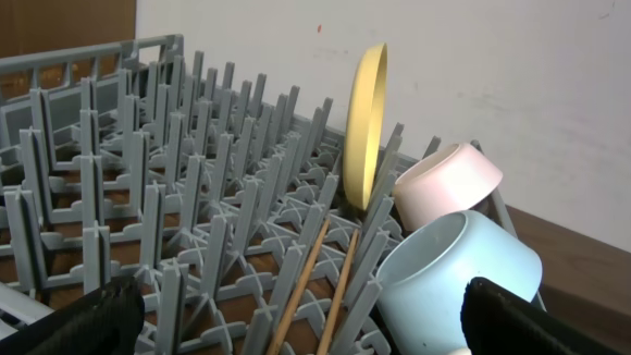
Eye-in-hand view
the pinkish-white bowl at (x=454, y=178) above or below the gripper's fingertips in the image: above
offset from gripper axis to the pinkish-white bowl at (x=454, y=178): right 150 millimeters, down 82 millimeters
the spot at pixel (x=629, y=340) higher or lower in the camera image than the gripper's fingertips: lower
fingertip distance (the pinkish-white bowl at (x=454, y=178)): 289 millimeters
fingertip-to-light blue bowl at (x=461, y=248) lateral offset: right 102 millimeters
